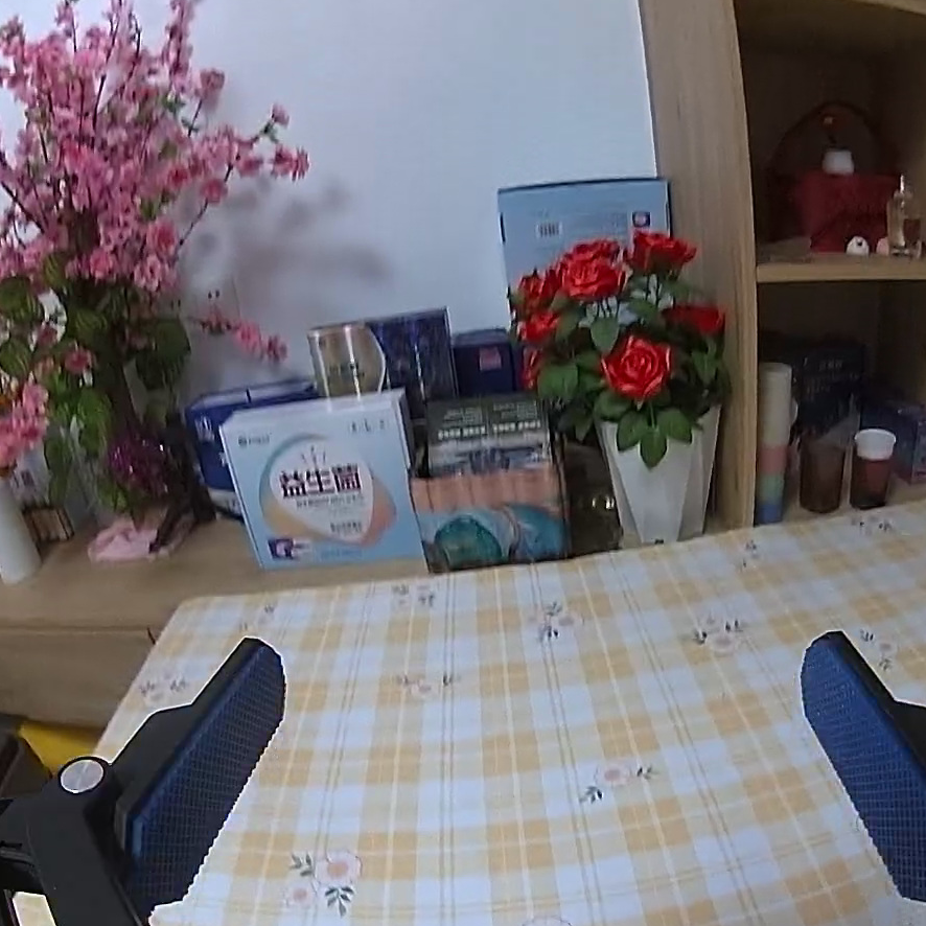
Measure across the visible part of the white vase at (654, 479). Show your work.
Real size ≈ 13.7 cm
Endpoints: (613, 485), (712, 473)
Apparent size = √((712 - 613)² + (485 - 473)²) = 100 px
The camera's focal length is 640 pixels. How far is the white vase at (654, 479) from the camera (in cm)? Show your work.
Distance from the camera = focal length × real size / apparent size = 640 × 13.7 / 100 = 87.7 cm
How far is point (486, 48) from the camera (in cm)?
92.6
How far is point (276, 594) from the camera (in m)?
0.805
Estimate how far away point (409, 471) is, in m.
0.849
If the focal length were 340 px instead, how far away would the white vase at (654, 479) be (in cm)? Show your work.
Distance from the camera = focal length × real size / apparent size = 340 × 13.7 / 100 = 46.6 cm
